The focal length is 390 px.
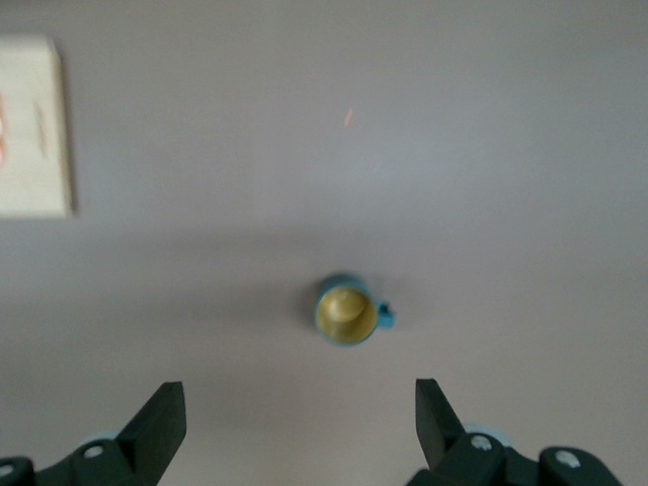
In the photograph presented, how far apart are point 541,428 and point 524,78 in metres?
0.532

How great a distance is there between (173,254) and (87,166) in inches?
7.09

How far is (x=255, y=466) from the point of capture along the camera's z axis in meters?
0.632

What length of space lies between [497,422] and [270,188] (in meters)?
0.507

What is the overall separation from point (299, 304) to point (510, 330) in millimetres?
325

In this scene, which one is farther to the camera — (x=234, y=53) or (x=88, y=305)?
(x=88, y=305)

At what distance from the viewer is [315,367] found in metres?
0.608

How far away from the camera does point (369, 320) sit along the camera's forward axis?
1.822 feet

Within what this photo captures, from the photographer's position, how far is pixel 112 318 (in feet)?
1.986

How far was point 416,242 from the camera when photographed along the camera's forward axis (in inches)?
22.82

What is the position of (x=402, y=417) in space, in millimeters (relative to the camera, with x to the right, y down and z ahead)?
(120, 273, 616)

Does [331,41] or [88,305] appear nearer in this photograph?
[331,41]

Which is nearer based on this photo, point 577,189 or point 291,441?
point 577,189

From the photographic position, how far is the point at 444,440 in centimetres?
11.3

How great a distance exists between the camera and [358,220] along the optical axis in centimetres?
57.7

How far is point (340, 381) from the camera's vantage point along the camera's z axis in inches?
24.03

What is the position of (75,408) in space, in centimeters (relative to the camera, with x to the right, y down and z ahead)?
(-40.5, 26.5, 62.6)

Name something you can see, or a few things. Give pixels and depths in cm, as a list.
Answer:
- cup (347, 313): 59.0 cm
